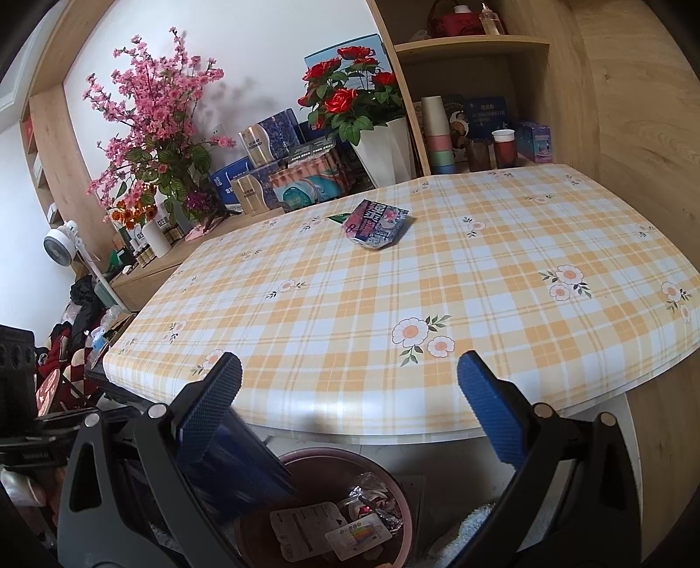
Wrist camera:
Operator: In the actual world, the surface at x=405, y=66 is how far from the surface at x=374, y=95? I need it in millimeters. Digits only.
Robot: 367
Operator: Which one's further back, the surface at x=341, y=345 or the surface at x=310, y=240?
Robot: surface at x=310, y=240
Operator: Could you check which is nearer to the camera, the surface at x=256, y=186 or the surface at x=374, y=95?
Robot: surface at x=374, y=95
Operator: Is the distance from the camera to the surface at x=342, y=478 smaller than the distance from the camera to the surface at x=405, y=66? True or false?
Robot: True.
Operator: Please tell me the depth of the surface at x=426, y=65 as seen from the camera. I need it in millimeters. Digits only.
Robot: 679
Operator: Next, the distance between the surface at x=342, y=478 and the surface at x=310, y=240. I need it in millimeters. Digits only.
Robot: 461
